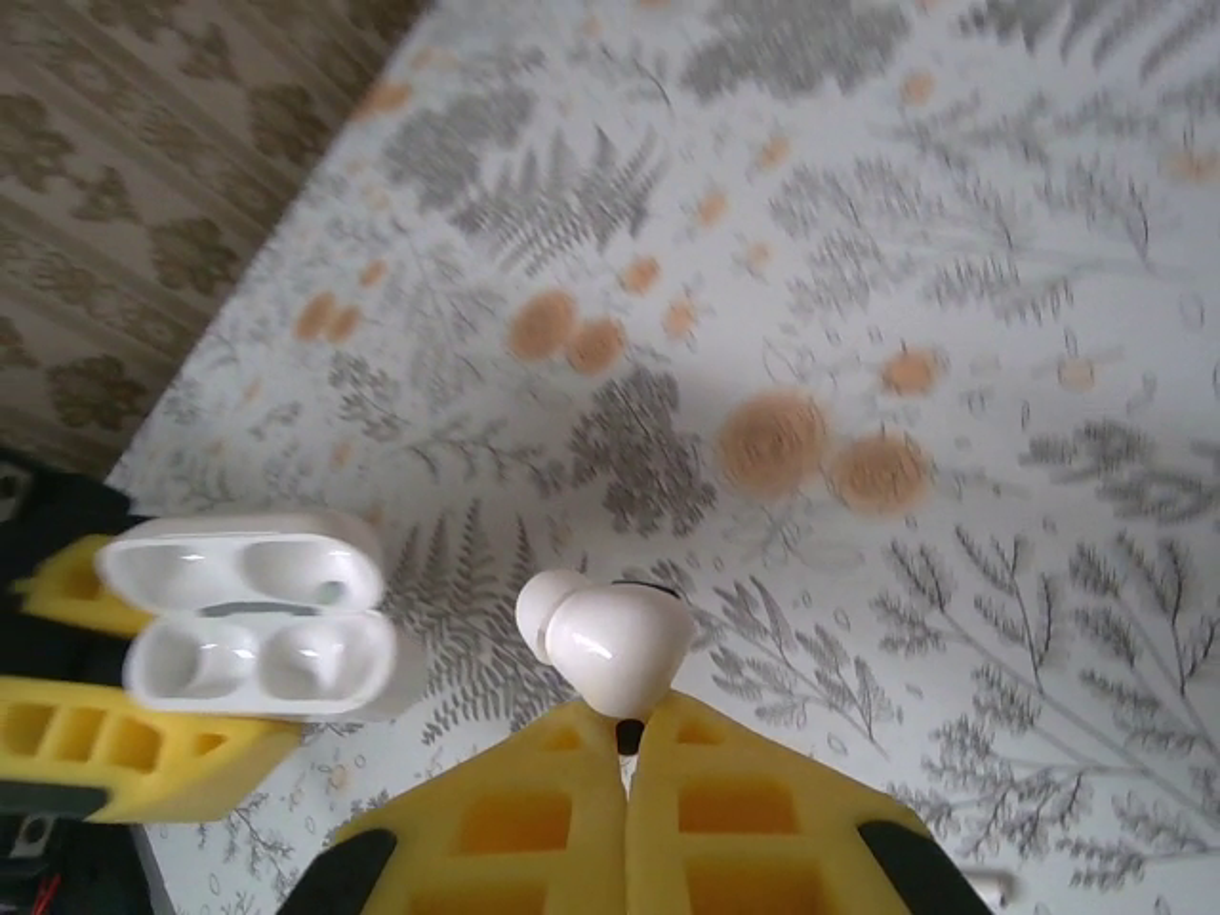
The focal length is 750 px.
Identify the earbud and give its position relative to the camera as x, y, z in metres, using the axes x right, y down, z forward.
(0.000, 0.020, 0.084)
